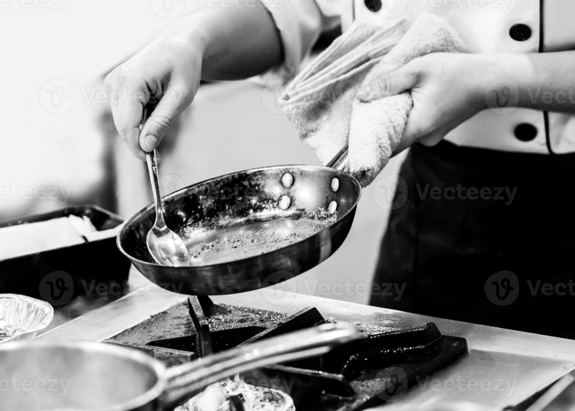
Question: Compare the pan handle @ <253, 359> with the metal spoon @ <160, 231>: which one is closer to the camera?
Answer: The pan handle.

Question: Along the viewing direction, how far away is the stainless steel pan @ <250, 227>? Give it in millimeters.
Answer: 966 millimeters.

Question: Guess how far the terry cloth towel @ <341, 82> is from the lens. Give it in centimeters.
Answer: 104.3 centimeters.

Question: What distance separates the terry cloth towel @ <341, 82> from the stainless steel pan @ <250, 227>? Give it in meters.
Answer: 0.203 meters.

